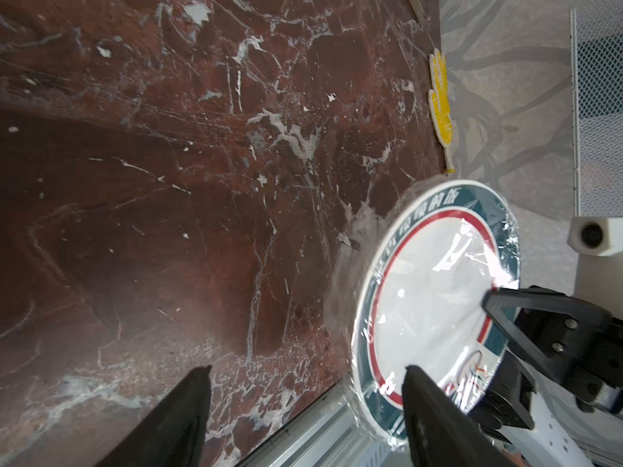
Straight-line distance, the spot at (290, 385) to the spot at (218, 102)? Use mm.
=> approximately 248mm
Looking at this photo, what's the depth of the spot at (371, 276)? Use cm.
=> approximately 14.9cm
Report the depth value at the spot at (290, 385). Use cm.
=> approximately 25.7cm
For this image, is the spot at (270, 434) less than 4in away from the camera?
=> no
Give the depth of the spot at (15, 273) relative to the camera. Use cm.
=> approximately 12.8cm
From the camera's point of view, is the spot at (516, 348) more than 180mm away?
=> yes
